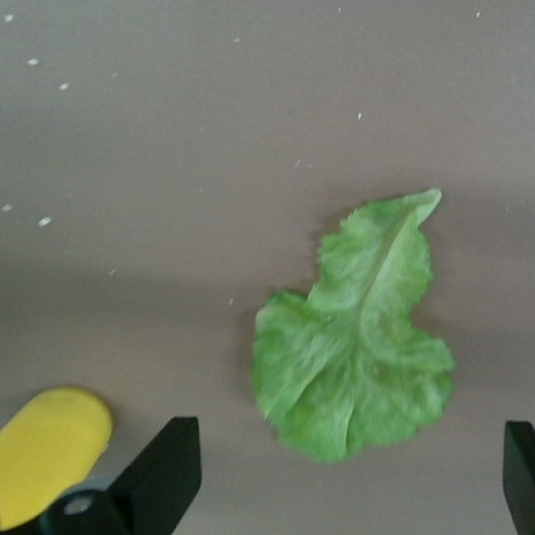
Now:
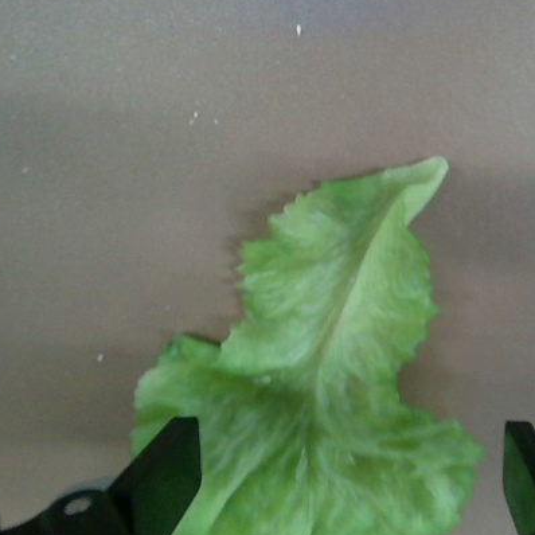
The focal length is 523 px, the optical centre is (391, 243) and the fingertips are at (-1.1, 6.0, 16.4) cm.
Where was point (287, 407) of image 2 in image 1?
[341, 334]
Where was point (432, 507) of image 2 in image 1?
[425, 402]
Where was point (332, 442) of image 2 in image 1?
[367, 357]
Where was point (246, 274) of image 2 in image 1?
[322, 254]
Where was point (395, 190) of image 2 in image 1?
[411, 207]
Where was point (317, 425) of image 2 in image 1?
[359, 345]
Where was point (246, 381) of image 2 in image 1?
[319, 317]
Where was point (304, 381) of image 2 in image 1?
[352, 318]
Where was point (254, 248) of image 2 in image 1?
[329, 238]
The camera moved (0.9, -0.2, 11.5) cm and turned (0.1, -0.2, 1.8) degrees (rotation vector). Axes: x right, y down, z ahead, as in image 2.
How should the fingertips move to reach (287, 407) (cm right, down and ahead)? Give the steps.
In image 1: (341, 334)
Lens distortion: small
Corrected for the turn = (341, 334) rotated by (-0.1, 0.2, -1.8) degrees = (346, 336)
Parallax in y = 336 − 407 = -71 px
Pixels from centre = 336 − 243 = 93 px
Depth = (focal length × move down − pixels from centre × move ahead) ÷ parallax = (523 × (-0.2) − 93 × 11.5) ÷ (-71) = (-104.6 − 1069.5) ÷ (-71) = -1174.1 ÷ (-71) = 16.5 cm
Right of the camera = (x − centre x) × depth ÷ focal length = (287 − 391) × 16.5 ÷ 523 = -3.3 cm
Down from the camera = (y − centre y) × depth ÷ focal length = (407 − 243) × 16.5 ÷ 523 = 5.2 cm
Offset = (right, down, depth) − fingertips = (-3.3, 5.2, 16.5) − (-1.1, 6.0, 16.4) = (-2.2, -0.8, 0.1) cm
If I closed now, would that point be between the fingertips? maybe
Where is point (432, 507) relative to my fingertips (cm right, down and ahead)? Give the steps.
In image 1: (425, 402)
Lens distortion: small
Corrected for the turn = (425, 402) rotated by (-0.1, 0.2, -1.8) degrees = (432, 402)
Parallax in y = 402 − 507 = -105 px
Pixels from centre = 402 − 243 = 159 px
Depth = (focal length × move down − pixels from centre × move ahead) ÷ parallax = (523 × (-0.2) − 159 × 11.5) ÷ (-105) = (-104.6 − 1828.5) ÷ (-105) = -1933.1 ÷ (-105) = 18.4 cm
Right of the camera = (x − centre x) × depth ÷ focal length = (432 − 391) × 18.4 ÷ 523 = 1.4 cm
Down from the camera = (y − centre y) × depth ÷ focal length = (507 − 243) × 18.4 ÷ 523 = 9.3 cm
Offset = (right, down, depth) − fingertips = (1.4, 9.3, 18.4) − (-1.1, 6.0, 16.4) = (2.5, 3.3, 2.0) cm
If I closed now, would that point be between the fingertips? no
